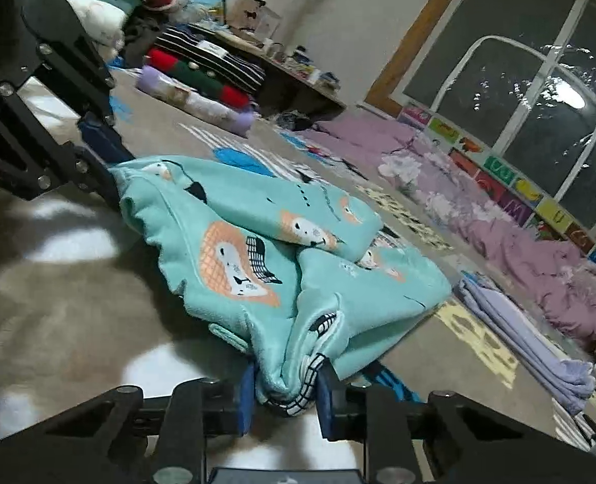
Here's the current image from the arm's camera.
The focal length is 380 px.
the surface at (350, 150) camera range	5.2 ft
Euclidean distance the surface at (299, 122) to the surface at (350, 150)	1.6 ft
the surface at (507, 203) depth	5.4 ft
farther of the surface at (117, 336) and the surface at (299, 122)	the surface at (299, 122)
nearer of the surface at (282, 89) and the surface at (110, 115)	the surface at (110, 115)
the surface at (398, 348) range from camera	0.9 ft
dist the surface at (117, 336) to the surface at (507, 203)	6.1 ft
